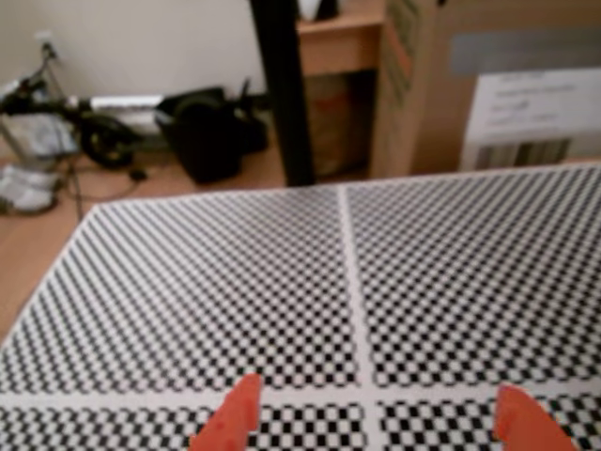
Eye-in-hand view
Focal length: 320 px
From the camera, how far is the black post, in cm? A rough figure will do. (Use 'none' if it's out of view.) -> 28
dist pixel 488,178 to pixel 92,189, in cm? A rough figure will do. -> 121
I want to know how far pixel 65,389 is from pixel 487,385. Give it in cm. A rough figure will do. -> 27
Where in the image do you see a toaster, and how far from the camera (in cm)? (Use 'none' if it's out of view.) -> none
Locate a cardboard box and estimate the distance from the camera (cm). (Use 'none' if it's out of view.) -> 488,84, 40 cm
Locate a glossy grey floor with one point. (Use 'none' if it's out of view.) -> none
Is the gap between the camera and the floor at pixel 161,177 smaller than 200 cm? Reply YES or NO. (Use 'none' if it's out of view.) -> YES
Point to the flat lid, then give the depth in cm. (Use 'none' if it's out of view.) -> none
